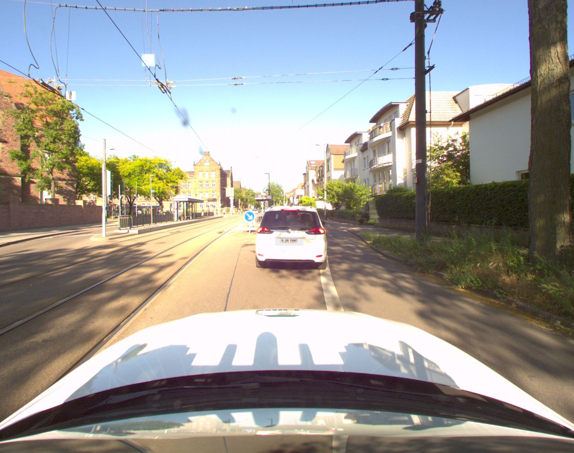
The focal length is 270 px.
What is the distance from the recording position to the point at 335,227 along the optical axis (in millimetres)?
22287

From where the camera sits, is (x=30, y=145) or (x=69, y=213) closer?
(x=69, y=213)

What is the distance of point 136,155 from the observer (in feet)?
183

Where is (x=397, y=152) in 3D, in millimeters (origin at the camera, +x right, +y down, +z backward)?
(10141, -6851, -24804)

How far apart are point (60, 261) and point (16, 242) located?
836 cm

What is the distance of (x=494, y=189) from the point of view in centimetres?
977

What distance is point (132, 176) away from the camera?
51027mm

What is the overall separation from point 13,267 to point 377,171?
28.9 meters

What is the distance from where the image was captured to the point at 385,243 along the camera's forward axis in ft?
34.5

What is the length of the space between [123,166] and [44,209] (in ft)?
105

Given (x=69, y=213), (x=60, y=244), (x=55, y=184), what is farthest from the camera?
(x=55, y=184)

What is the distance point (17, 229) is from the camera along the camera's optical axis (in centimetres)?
1970

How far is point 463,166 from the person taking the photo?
1856 centimetres

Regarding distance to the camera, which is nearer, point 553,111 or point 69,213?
point 553,111

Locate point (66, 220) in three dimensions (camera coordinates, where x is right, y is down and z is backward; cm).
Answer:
(-2224, -60, -2592)

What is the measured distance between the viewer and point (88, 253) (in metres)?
9.87

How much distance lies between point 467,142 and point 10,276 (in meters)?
25.3

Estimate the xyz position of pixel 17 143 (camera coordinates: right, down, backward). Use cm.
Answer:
(-3285, -1003, -3034)

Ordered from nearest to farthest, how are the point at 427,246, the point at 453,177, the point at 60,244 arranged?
the point at 427,246
the point at 60,244
the point at 453,177

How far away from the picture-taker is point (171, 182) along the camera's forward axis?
55336mm

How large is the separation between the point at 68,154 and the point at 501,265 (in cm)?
4093

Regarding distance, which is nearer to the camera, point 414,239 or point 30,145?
point 414,239

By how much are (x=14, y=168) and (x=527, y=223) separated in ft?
149
